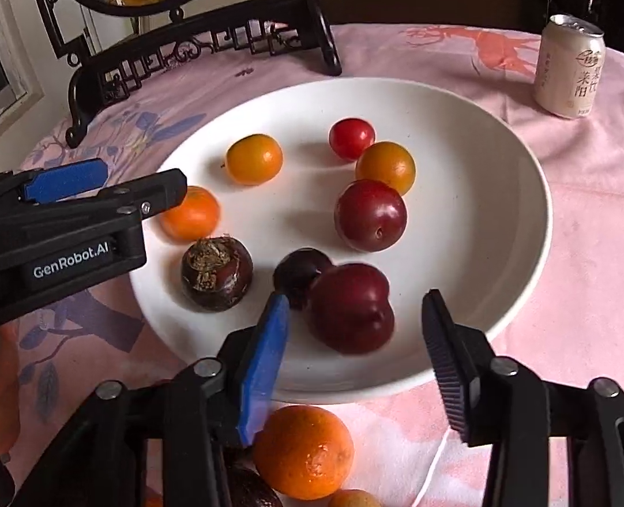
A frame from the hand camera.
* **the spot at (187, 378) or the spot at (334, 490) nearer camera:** spot at (187, 378)
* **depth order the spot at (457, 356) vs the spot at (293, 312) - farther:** spot at (293, 312)
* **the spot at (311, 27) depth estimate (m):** 0.382
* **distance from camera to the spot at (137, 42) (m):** 0.373
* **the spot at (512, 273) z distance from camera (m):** 0.148
